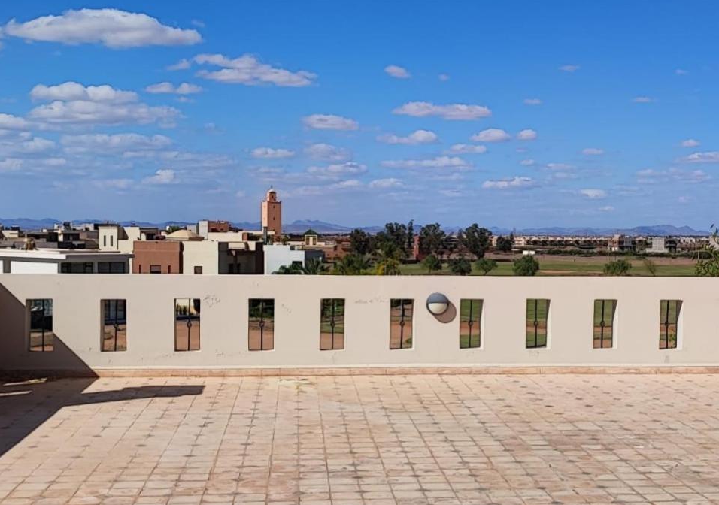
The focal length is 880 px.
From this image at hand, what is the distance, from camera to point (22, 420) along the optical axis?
8.57m

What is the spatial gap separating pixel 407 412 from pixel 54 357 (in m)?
4.72

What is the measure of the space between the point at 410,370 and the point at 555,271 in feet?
95.0

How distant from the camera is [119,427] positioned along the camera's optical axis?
328 inches

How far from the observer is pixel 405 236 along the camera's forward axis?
71.0 metres

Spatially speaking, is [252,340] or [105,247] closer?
[252,340]

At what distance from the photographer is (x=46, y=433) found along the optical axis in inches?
317

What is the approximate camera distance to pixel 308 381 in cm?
1092

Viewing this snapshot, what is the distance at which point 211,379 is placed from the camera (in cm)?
1102

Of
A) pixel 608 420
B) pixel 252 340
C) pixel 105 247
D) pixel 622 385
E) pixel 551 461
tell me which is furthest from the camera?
pixel 105 247

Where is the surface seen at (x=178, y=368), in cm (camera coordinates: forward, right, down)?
(1113, -229, 147)

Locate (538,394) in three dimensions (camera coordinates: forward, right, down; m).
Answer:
(10.19, 2.10, 1.66)

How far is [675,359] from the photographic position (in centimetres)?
1180

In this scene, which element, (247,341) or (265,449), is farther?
(247,341)

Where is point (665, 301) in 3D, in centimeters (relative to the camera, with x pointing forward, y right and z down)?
(1200, 424, 68)

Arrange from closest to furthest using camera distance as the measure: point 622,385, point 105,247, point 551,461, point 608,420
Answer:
point 551,461 < point 608,420 < point 622,385 < point 105,247

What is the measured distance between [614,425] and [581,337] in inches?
126

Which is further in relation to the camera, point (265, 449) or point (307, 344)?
point (307, 344)

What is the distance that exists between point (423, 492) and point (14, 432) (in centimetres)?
405

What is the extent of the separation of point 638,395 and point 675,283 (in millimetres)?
2183

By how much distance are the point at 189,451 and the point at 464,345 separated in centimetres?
542

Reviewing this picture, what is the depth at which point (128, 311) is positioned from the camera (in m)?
11.0

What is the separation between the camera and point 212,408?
929 cm
